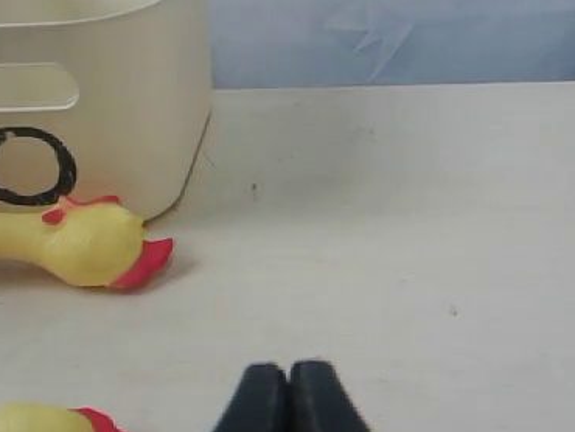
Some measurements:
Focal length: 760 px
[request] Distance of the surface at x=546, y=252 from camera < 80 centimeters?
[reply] Yes
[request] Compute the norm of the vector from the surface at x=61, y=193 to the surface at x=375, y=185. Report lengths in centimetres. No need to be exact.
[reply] 21 centimeters
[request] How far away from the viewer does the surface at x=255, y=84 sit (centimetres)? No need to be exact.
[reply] 84 centimeters
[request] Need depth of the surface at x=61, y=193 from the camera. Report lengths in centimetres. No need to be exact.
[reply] 48 centimeters
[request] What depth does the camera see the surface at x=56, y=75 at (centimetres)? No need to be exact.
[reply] 45 centimeters
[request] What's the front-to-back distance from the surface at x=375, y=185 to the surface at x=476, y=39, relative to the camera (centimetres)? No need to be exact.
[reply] 24 centimeters
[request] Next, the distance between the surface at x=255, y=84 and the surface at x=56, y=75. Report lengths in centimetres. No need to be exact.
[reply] 41 centimeters
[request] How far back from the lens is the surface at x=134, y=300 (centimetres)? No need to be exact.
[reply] 44 centimeters
